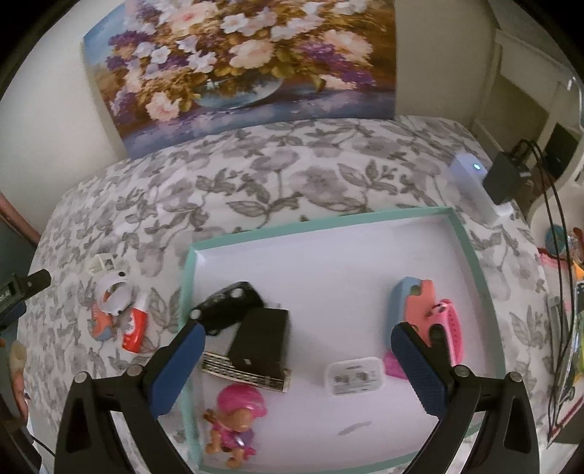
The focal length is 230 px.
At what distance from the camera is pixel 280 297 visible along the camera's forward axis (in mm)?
211

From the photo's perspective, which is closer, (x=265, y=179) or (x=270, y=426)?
(x=270, y=426)

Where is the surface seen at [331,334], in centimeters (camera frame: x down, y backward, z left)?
(6.9, -18.9, -3.2)

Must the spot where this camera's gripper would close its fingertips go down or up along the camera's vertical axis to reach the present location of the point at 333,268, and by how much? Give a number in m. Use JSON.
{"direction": "up", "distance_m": 0.025}

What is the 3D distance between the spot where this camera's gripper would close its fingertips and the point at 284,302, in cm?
8.0

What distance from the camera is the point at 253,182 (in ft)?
0.95

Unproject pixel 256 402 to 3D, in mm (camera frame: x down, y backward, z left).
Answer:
(113, -146, 31)

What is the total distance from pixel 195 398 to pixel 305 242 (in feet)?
0.64

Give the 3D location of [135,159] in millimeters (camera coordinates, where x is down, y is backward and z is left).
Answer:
(-235, -403, 388)

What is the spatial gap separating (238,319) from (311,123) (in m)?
0.34

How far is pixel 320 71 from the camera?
277mm

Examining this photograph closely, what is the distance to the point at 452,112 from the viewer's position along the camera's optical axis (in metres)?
0.35

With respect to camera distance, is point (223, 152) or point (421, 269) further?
point (223, 152)

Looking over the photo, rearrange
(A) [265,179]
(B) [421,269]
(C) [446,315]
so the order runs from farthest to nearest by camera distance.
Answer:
1. (A) [265,179]
2. (B) [421,269]
3. (C) [446,315]

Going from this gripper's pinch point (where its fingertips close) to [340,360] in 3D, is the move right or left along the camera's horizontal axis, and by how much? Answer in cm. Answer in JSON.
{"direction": "right", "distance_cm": 3.8}

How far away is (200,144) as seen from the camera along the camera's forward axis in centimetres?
36.5

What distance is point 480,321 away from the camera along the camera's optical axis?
0.540ft

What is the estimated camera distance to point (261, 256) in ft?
0.76

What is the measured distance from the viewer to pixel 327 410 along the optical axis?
0.521ft

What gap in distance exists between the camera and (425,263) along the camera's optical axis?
8.14 inches

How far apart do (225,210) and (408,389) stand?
286 mm

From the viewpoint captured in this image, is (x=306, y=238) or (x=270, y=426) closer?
(x=270, y=426)

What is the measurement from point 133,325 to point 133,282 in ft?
0.24

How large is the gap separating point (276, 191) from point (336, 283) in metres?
0.14

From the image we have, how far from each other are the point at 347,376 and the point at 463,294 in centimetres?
15.4

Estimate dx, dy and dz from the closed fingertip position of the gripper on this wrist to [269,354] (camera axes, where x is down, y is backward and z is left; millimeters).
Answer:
(33, -19, 20)

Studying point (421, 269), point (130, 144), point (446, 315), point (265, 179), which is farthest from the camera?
point (130, 144)
